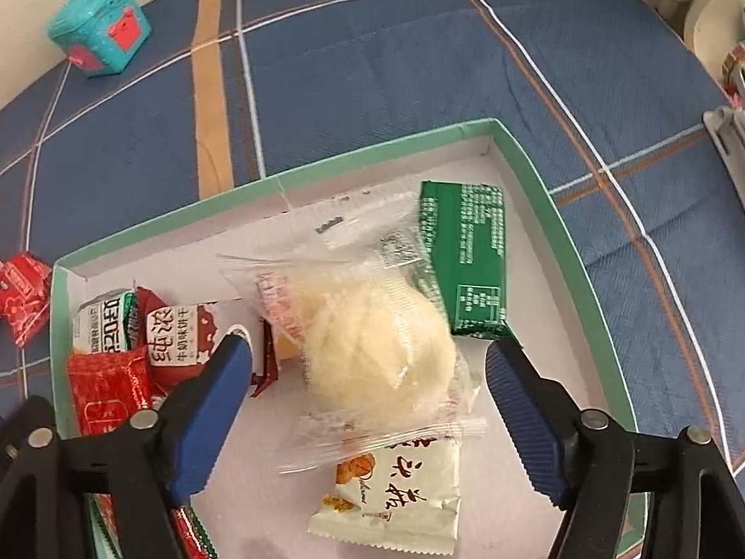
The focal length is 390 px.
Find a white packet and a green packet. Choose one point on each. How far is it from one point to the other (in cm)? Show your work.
White packet: pixel (395, 499), depth ≈ 13.9 cm
Green packet: pixel (463, 257), depth ≈ 17.0 cm
Gap across the image ≈ 10.7 cm
Depth gap = 17.0 − 13.9 = 3.1 cm
Distance = √(gap across the image² + depth gap²) = √(10.7² + 3.1²) = 11.1 cm
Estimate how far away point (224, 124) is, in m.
0.258
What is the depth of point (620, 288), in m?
0.179
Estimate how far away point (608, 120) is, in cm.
22.1
